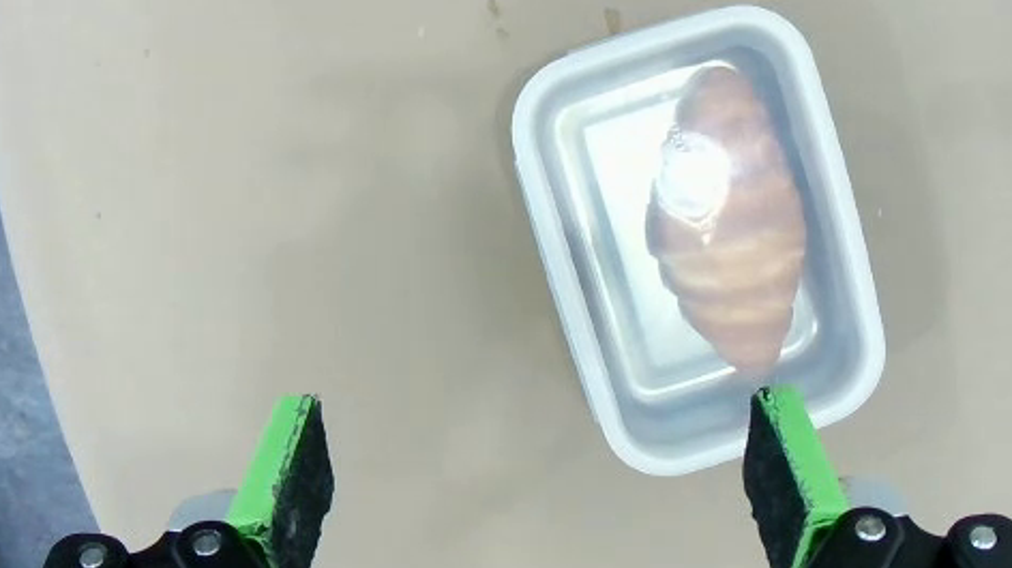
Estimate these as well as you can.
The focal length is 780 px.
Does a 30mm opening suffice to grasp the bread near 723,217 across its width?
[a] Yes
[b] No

b

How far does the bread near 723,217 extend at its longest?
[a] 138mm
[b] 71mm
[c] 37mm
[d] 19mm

a

